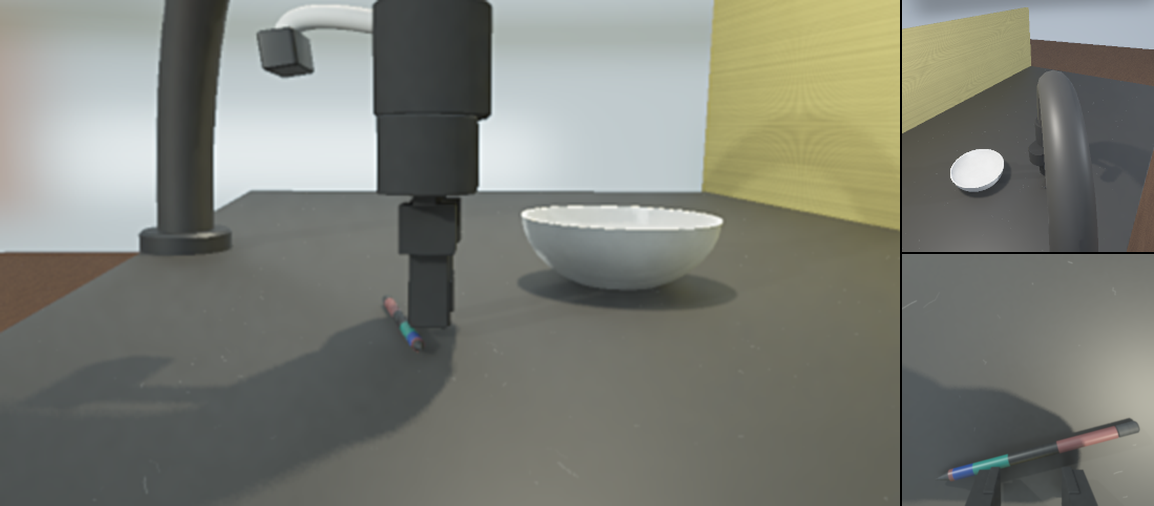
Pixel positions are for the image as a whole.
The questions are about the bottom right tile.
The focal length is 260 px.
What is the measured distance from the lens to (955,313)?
0.152m

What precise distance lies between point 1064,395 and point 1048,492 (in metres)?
0.064

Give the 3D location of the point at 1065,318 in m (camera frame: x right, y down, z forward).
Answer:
(0.021, -0.035, 0.150)

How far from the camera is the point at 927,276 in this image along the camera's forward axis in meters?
0.150

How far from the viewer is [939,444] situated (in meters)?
0.165

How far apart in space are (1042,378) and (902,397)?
89 millimetres

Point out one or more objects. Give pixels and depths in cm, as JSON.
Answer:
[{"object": "pen", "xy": [1043, 451], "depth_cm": 15.5}]

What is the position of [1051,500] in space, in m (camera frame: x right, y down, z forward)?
(0.015, 0.078, 0.168)

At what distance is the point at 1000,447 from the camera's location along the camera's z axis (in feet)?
0.537

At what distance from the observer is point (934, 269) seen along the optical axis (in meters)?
0.149

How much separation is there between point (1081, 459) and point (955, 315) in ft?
0.383

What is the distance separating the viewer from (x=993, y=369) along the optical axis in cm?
15.6

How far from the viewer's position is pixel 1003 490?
6.63 inches

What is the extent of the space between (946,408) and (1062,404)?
0.237 feet

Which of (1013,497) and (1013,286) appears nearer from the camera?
(1013,286)

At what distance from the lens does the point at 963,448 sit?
6.50 inches
